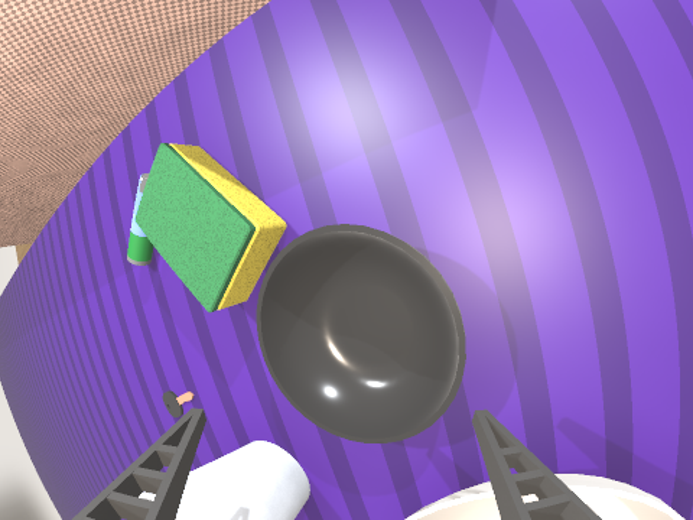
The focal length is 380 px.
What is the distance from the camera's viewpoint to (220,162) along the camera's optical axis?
232mm

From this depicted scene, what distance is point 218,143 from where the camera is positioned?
9.09 inches

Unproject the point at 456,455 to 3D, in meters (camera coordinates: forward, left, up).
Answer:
(0.184, -0.061, -0.108)

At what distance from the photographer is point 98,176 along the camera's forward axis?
0.315 m

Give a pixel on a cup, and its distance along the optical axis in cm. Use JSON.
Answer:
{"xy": [246, 487], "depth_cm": 19.5}

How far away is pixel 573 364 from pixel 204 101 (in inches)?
10.71

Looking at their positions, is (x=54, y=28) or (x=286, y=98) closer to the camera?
(x=286, y=98)

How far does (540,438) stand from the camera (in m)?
0.161

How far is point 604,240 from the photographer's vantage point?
0.139 m

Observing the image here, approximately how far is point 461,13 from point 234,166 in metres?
0.160

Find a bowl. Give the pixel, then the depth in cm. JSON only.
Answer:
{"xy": [361, 334], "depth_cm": 19.6}

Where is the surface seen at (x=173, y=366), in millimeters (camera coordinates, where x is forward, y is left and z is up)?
(289, 146, -90)

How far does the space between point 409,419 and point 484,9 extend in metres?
0.200

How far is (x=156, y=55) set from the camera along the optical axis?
1.888 feet

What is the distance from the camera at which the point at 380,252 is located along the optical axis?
176 millimetres

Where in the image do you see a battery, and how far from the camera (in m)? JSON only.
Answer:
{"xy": [137, 239], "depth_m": 0.258}

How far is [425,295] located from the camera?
174 mm

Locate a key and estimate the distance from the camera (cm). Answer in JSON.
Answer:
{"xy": [176, 402], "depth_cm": 29.2}

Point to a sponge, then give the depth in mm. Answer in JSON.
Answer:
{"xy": [207, 226], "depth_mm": 197}

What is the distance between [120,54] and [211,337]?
588 millimetres

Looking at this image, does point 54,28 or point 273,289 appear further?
point 54,28

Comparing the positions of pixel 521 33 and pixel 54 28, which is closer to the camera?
pixel 521 33
